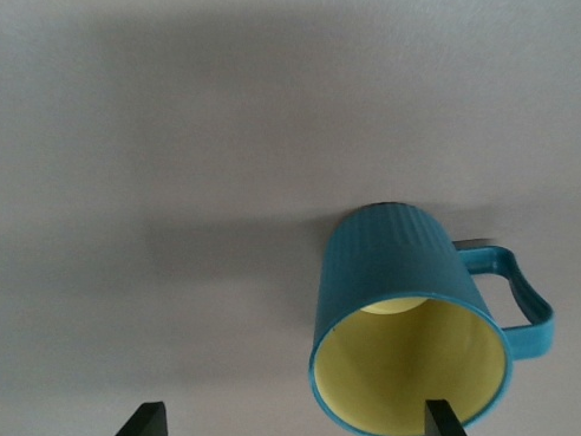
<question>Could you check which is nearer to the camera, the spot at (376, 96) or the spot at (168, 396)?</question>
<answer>spot at (376, 96)</answer>
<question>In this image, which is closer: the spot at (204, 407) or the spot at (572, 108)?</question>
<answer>spot at (572, 108)</answer>
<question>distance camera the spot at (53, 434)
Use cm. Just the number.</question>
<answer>35.4</answer>
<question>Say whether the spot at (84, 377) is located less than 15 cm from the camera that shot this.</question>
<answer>No</answer>
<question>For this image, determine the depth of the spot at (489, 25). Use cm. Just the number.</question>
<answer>21.1</answer>
